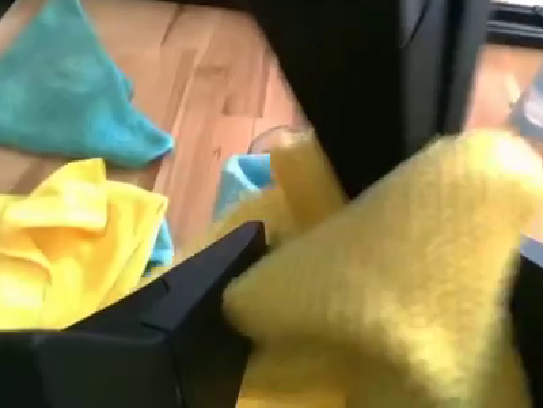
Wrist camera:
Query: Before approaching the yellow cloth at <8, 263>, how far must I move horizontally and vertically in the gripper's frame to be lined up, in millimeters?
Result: Move 234 mm left and 115 mm down.
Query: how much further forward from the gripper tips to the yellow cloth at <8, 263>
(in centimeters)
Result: Something like 16.3 cm.
